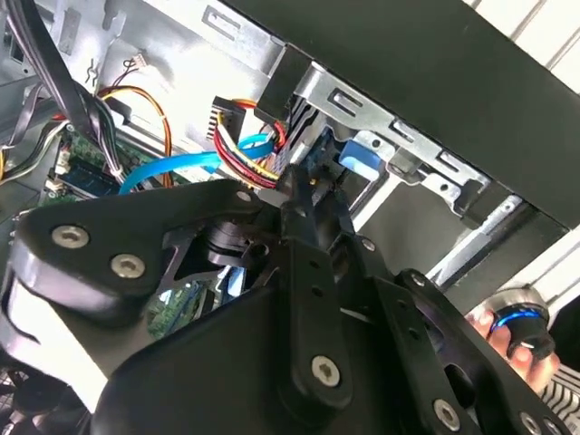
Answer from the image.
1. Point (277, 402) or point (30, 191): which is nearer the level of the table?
Point (30, 191) is lower.
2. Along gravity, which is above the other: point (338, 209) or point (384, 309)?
Point (384, 309) is higher.
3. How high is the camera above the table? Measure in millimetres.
It's 296 millimeters up.
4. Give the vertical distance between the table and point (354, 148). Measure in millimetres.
It's 159 millimeters up.
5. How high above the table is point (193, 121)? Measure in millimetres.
Its height is 0 millimeters.
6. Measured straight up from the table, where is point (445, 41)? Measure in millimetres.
It's 177 millimeters up.
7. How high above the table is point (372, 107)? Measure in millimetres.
It's 171 millimeters up.
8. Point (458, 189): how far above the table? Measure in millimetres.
Its height is 161 millimeters.
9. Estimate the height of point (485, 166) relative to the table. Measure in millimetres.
Its height is 176 millimeters.
